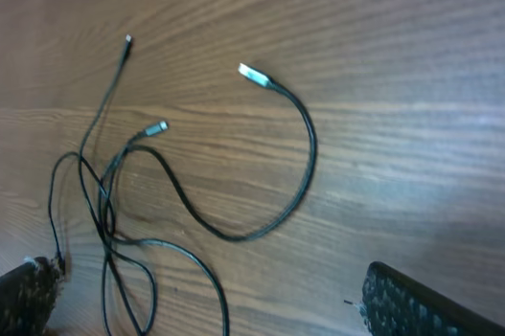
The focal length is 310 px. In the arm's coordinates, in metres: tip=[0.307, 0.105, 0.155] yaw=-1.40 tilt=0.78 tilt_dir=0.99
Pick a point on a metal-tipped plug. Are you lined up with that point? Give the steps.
Metal-tipped plug: at (254, 76)
Spot straight below the gripper: (346, 223)
Gap right in the image ≈ -0.071 m
Gap up in the image ≈ 0.123 m
Image right, in the arm's axes = (cos(yaw), sin(yaw)) = (cos(-1.40), sin(-1.40)) = (0.170, -0.985)
Image up, in the arm's axes = (-sin(yaw), cos(yaw)) = (0.985, 0.170)
Move = gap right · image right + gap up · image up = -0.071 · (0.170, -0.985) + 0.123 · (0.985, 0.170) = (0.109, 0.091) m
Goal = tip + move = (0.307, 0.105) + (0.109, 0.091) = (0.416, 0.196) m
Distance to move = √(0.109² + 0.091²) = 0.142 m
Lined up (within 0.02 m)? 0.142 ≥ 0.02, so no
